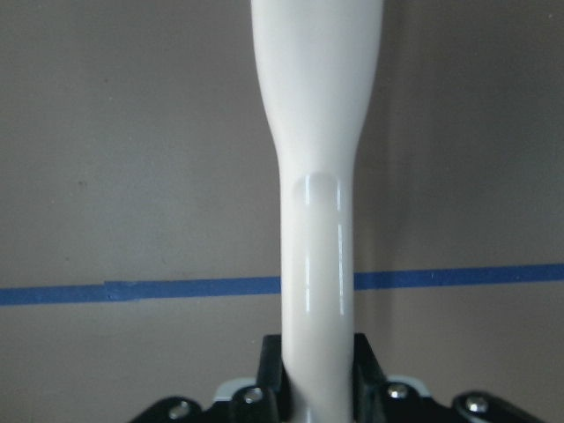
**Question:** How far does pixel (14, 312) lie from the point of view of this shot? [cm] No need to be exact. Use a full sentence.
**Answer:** The picture puts pixel (14, 312) at a depth of 22 cm.

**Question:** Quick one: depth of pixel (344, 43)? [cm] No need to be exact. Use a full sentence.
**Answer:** The picture puts pixel (344, 43) at a depth of 13 cm.

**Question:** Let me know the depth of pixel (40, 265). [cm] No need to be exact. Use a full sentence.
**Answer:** Along the camera's viewing axis, pixel (40, 265) is 21 cm out.

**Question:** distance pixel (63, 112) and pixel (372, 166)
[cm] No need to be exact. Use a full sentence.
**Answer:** Pixel (63, 112) and pixel (372, 166) sit about 15 cm from each other.

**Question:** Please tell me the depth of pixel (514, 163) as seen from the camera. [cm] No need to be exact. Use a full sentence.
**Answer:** The distance from the camera to pixel (514, 163) is 21 cm.

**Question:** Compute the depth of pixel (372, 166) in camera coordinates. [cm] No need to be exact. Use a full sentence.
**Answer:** Pixel (372, 166) has a depth from the camera of 20 cm.

